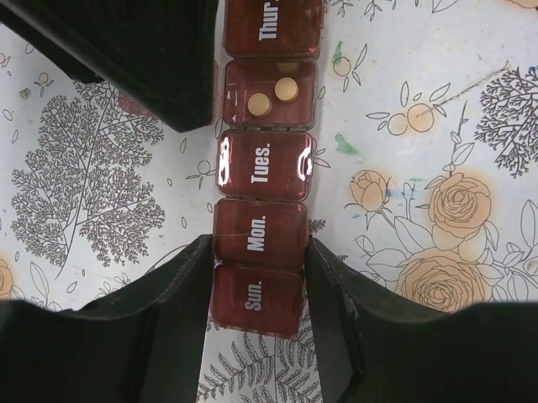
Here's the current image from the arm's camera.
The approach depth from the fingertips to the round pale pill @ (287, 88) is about 1.5 in.
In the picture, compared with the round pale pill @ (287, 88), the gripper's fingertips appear lower.
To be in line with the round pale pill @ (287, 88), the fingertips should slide 0.4 in right.
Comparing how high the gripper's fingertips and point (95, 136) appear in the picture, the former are lower.
